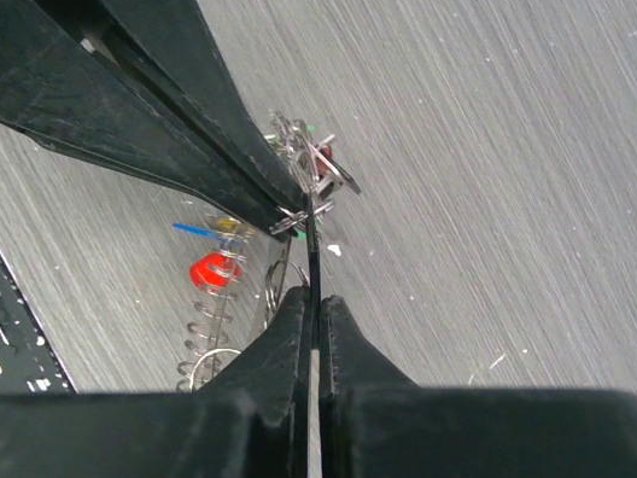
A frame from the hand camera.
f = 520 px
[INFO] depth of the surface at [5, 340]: 31.9 centimeters
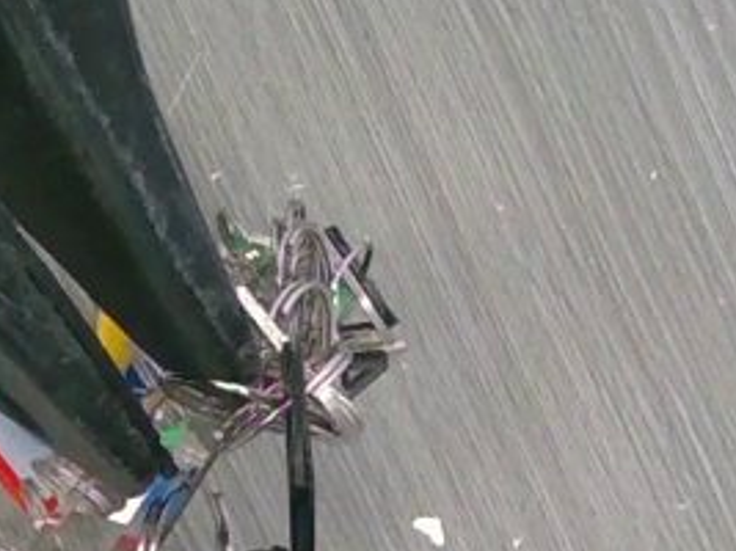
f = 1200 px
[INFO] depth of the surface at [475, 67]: 36.7 centimeters
